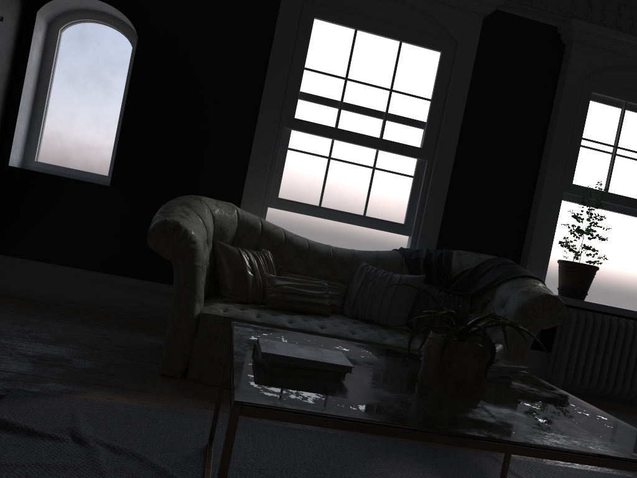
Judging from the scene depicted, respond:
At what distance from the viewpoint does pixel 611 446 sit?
5.43 ft

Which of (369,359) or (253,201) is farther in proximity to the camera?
(253,201)

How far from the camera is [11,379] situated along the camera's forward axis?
278 cm

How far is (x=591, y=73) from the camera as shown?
534cm

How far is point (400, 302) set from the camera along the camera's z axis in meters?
4.10

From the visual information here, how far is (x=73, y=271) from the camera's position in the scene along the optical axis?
4.77 m

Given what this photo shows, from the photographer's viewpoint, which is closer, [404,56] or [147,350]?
[147,350]

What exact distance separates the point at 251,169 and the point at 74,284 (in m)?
1.83

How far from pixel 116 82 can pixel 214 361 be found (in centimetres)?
306

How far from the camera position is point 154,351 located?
3.83m

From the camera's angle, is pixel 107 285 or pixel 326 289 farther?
pixel 107 285

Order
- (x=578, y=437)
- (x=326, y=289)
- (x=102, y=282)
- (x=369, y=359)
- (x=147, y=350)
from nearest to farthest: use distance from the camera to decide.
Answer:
(x=578, y=437)
(x=369, y=359)
(x=147, y=350)
(x=326, y=289)
(x=102, y=282)

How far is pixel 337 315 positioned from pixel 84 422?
2.13 metres

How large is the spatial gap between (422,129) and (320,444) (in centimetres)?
330

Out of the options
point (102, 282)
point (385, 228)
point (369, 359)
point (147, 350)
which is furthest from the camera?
point (385, 228)

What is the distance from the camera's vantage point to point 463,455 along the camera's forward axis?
2.97m

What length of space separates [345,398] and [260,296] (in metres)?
2.36

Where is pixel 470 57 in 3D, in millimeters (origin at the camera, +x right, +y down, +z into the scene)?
(1404, -1775, 5090)

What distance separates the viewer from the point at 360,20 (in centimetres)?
494

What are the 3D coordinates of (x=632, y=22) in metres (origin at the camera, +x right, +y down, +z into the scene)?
(3.09, -2.23, 5.42)

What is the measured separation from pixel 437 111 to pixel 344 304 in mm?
2086

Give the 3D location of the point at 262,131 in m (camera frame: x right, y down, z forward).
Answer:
(-0.49, -1.04, 4.83)

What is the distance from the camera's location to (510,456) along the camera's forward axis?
106 inches
